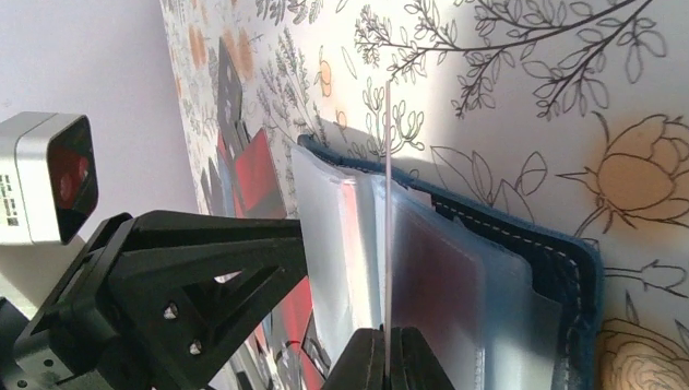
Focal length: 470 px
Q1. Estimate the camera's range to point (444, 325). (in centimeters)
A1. 11.4 centimeters

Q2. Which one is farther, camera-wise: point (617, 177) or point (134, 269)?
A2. point (134, 269)

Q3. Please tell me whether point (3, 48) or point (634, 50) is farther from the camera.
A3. point (3, 48)

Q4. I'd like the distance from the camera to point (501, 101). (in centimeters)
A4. 9.6 centimeters

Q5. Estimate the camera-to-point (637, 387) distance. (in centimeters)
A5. 8.1 centimeters

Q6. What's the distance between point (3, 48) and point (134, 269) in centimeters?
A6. 53.5 centimeters

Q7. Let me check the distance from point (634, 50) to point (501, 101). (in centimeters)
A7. 3.1 centimeters

